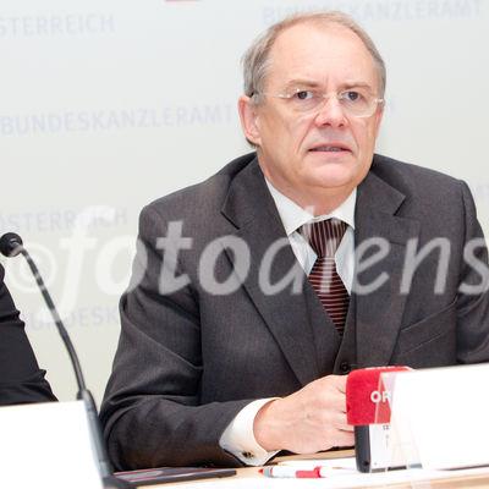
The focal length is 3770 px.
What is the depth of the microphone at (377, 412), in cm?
417.0
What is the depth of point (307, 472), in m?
4.219
